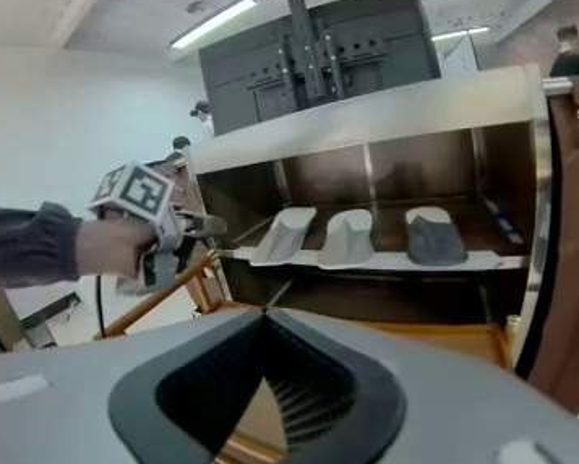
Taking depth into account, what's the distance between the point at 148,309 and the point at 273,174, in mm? Approximately 697 mm.
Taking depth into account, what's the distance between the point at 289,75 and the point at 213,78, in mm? Approximately 526 mm.
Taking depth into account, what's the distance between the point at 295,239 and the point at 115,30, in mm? Approximately 3390 mm.
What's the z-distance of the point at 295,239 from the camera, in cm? Close to 62.7 cm.
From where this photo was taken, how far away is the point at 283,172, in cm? It's about 99.3 cm away.
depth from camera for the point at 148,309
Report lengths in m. Close to 0.473 m.
